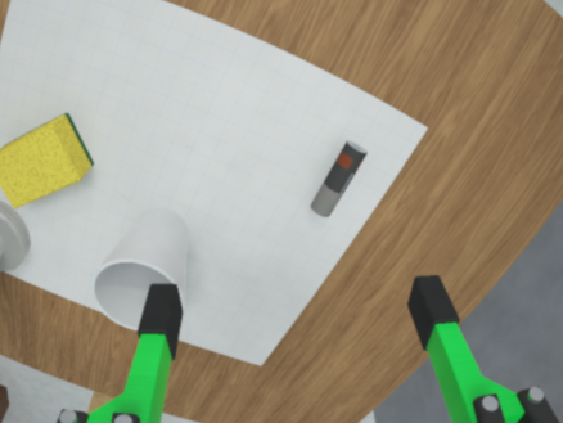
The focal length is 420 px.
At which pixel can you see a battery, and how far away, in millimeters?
(338, 179), 356 millimeters

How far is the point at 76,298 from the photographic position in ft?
1.470

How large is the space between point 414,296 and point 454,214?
302 mm

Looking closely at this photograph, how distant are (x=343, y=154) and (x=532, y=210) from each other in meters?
0.234

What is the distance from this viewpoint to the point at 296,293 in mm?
448

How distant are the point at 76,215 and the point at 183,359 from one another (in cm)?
23.6

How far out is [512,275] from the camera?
1.910 ft

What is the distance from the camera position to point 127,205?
1.266 ft

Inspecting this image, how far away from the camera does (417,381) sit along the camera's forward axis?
2.285 ft

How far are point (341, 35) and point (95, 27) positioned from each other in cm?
20.2

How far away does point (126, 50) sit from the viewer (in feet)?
1.022

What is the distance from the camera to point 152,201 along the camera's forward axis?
385mm

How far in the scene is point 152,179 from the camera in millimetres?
373

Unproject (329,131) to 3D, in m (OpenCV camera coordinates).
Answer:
(0.042, -0.069, 0.355)

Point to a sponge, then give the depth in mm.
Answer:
(41, 161), 318 mm

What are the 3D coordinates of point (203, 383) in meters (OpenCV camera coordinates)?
(-0.107, 0.238, 0.533)
